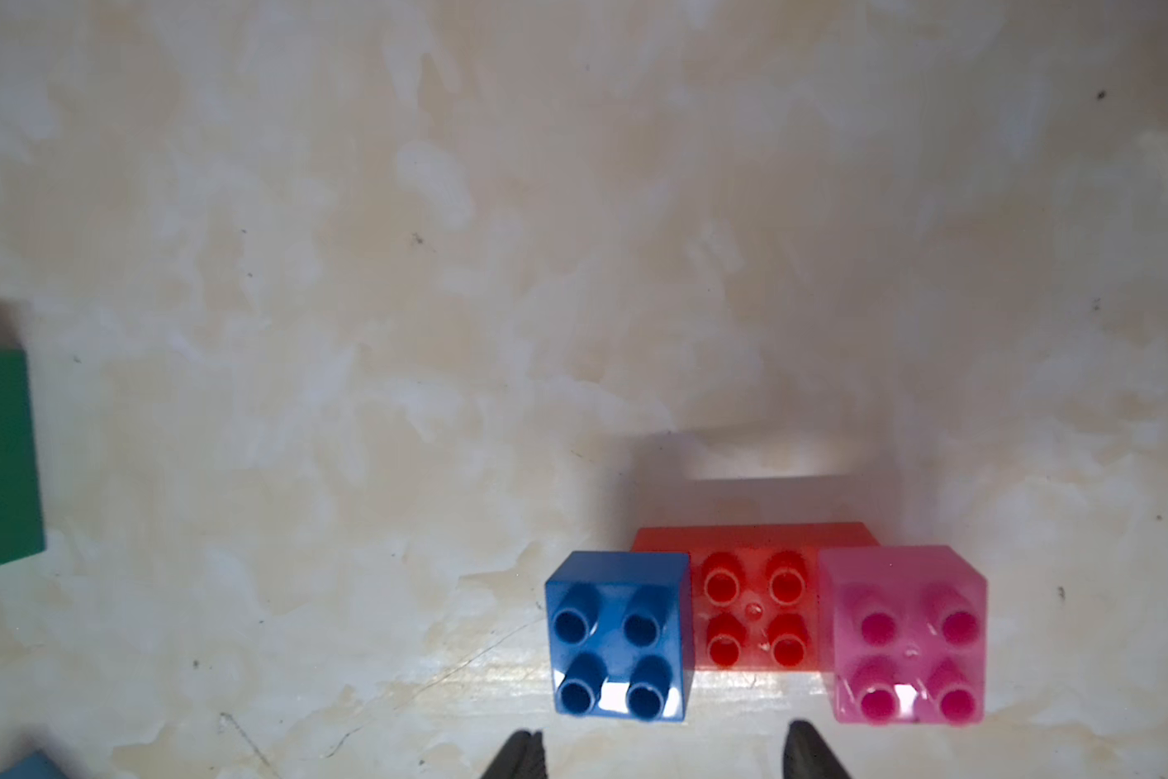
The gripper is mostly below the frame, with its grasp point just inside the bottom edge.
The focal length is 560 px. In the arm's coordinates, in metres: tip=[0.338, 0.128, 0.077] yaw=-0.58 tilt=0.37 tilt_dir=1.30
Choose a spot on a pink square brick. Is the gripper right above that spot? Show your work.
Pink square brick: at (904, 598)
Spot straight below the gripper: (684, 668)
Offset right in the picture ≈ 0.047 m
Offset up in the picture ≈ 0.018 m
Picture right, in the arm's axes = (cos(yaw), sin(yaw)) = (cos(-0.58), sin(-0.58)) = (0.836, -0.548)
Picture up, in the arm's axes = (-sin(yaw), cos(yaw)) = (0.548, 0.836)
Move = offset right × picture right + offset up × picture up = 0.047 × (0.836, -0.548) + 0.018 × (0.548, 0.836) = (0.049, -0.011) m
Target = tip + move = (0.338, 0.128) + (0.049, -0.011) = (0.387, 0.117) m
Length of the move = √(0.049² + (-0.011)²) = 0.050 m
Lined up (within 0.02 m)? 0.050 ≥ 0.02, so no
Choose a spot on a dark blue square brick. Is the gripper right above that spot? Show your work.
Dark blue square brick: at (618, 598)
Spot straight below the gripper: (684, 668)
Offset right in the picture ≈ -0.015 m
Offset up in the picture ≈ 0.014 m
Picture right, in the arm's axes = (cos(yaw), sin(yaw)) = (cos(-0.58), sin(-0.58)) = (0.836, -0.548)
Picture up, in the arm's axes = (-sin(yaw), cos(yaw)) = (0.548, 0.836)
Move = offset right × picture right + offset up × picture up = -0.015 × (0.836, -0.548) + 0.014 × (0.548, 0.836) = (-0.005, 0.020) m
Target = tip + move = (0.338, 0.128) + (-0.005, 0.020) = (0.333, 0.148) m
Length of the move = √((-0.005)² + 0.020²) = 0.021 m
Lined up (within 0.02 m)? 0.021 ≥ 0.02, so no
